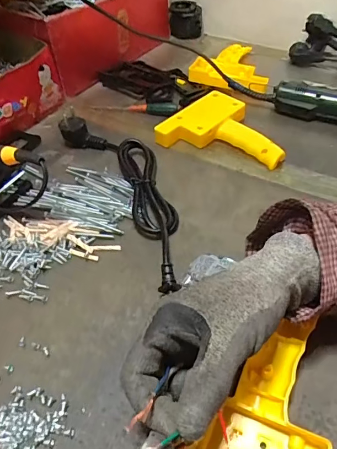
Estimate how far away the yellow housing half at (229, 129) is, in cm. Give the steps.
Endpoints: (154, 127), (285, 154)
True size ≈ 18.0 cm
Size in the image = √((285 - 154)² + (154 - 127)²) = 134 px
Focal length ≈ 380 px
Distance from the camera = focal length · true size / size in the image = 380 · 18.0 / 134 = 51.0 cm
